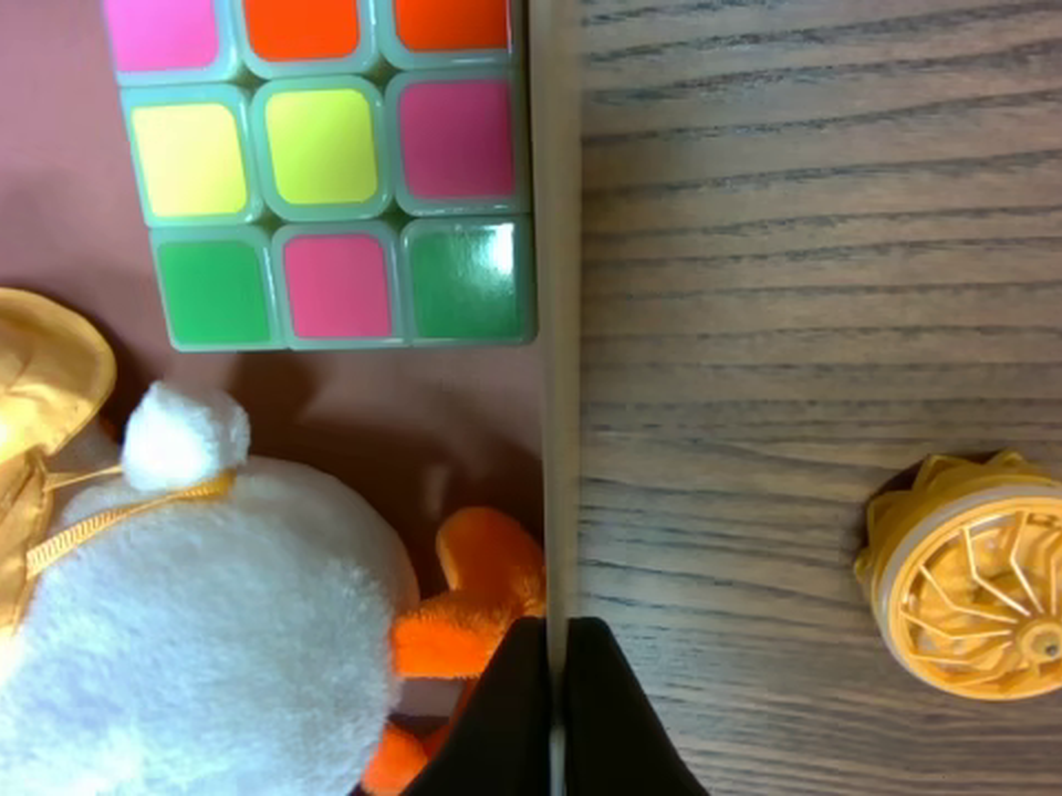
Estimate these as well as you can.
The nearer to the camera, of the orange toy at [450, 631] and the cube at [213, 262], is the cube.
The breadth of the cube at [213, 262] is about 0.018 meters.
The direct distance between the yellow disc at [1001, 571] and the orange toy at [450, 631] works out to 0.112 meters.
